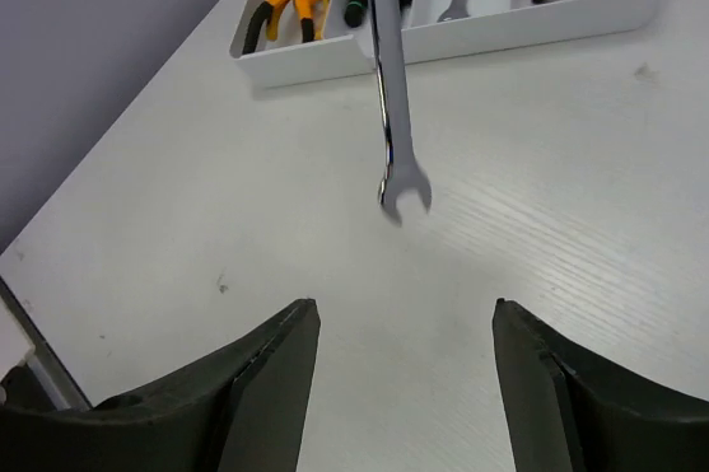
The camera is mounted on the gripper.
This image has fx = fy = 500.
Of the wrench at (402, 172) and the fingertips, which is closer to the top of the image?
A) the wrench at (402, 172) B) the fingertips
A
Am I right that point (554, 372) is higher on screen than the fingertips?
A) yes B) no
B
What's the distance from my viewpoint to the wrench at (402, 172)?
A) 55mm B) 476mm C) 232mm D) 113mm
C
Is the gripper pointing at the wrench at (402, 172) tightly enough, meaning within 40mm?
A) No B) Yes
B
